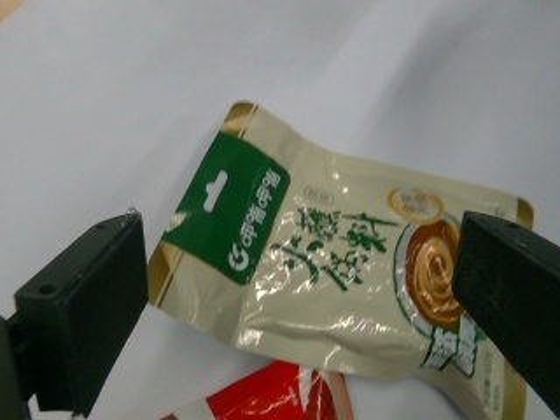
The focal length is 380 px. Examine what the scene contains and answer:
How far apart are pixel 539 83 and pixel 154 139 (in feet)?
0.829

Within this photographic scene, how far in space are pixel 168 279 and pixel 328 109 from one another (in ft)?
0.501

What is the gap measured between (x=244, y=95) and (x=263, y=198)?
9.1cm

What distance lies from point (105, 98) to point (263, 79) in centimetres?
11.3

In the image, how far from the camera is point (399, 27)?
28.0 centimetres

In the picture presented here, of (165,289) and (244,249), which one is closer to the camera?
(165,289)

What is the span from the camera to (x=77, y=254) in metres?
0.074

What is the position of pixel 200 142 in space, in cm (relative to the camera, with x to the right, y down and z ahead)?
(-5.2, -4.4, 24.4)

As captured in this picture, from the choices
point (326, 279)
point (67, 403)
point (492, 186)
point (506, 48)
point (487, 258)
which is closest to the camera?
point (67, 403)

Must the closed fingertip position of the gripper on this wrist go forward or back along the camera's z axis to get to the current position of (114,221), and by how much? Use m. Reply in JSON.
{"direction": "back", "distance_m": 0.025}

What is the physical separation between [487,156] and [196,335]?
19.5cm

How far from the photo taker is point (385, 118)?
24.6 centimetres

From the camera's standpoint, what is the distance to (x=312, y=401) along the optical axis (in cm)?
16.1

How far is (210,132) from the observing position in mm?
247

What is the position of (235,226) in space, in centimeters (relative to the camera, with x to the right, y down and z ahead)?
(-2.3, 0.8, 19.1)

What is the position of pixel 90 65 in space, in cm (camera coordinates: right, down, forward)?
(-14.4, -10.9, 27.9)

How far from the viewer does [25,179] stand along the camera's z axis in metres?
0.239

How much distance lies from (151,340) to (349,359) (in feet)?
0.329

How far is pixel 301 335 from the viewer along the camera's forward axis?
0.564 feet

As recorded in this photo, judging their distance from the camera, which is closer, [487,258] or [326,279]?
[487,258]

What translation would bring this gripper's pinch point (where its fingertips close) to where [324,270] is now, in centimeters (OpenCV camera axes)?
(1.9, 2.3, 7.7)

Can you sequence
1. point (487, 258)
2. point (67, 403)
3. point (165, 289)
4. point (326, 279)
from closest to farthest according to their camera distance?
point (67, 403) → point (487, 258) → point (165, 289) → point (326, 279)

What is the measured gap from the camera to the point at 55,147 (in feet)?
0.814

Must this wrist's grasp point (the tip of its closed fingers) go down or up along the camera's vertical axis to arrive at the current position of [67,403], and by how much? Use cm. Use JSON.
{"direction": "down", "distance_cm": 2.7}

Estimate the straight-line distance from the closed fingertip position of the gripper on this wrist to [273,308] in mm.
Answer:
77

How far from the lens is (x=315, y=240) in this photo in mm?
201

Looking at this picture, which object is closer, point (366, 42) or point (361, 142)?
point (361, 142)
